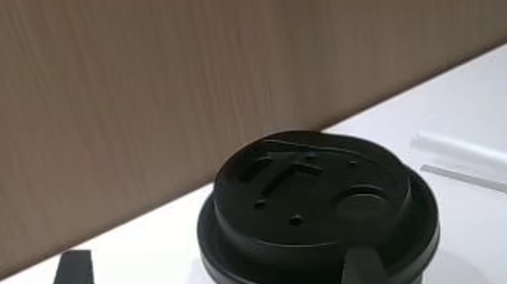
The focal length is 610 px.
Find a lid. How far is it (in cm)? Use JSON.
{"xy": [300, 197], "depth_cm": 20.8}
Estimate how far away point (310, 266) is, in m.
0.19
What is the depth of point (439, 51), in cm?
46.6
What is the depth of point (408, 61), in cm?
45.6
